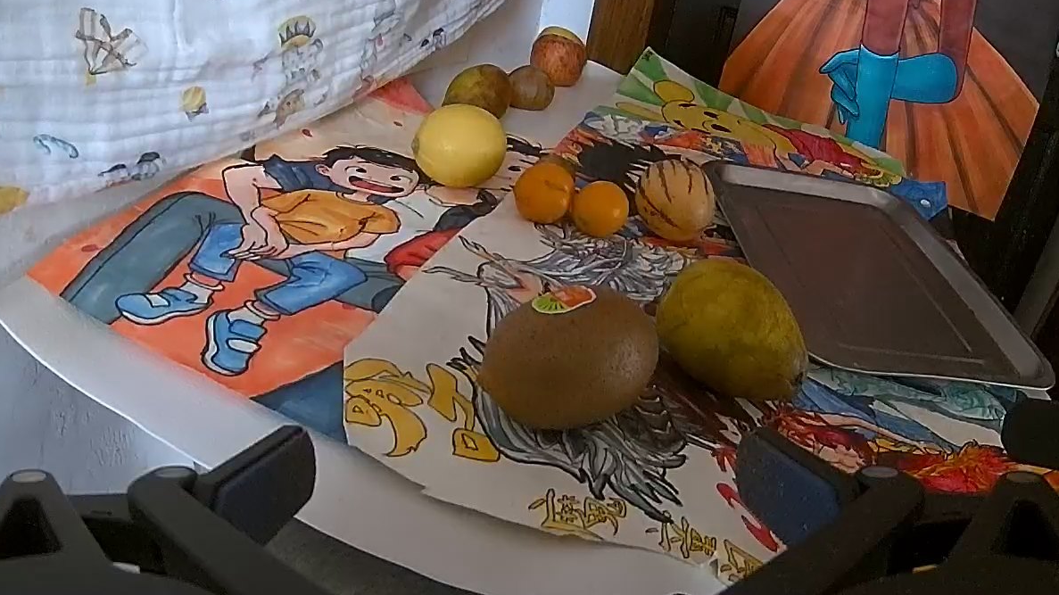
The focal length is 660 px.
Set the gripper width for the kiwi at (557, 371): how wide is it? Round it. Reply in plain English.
The estimated width of the kiwi at (557, 371) is 4cm.
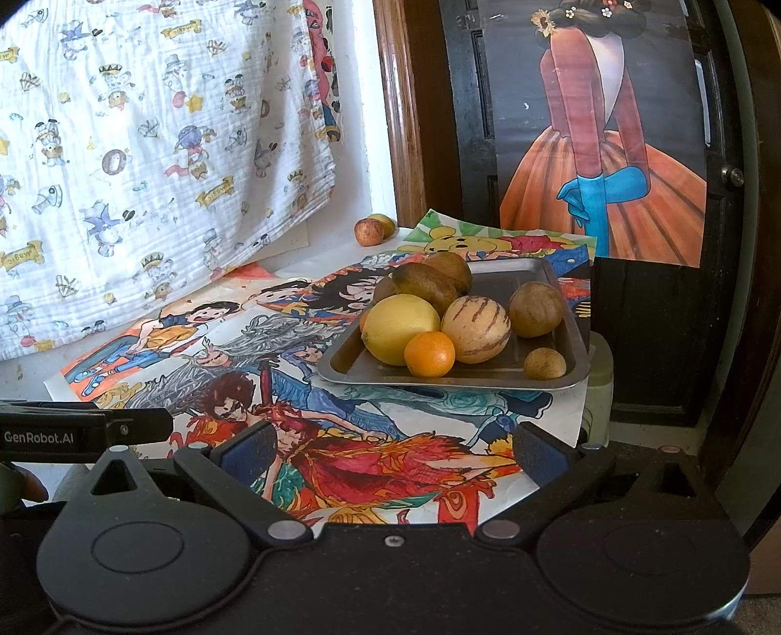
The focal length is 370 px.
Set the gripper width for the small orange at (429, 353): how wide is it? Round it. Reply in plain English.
The estimated width of the small orange at (429, 353) is 3cm.
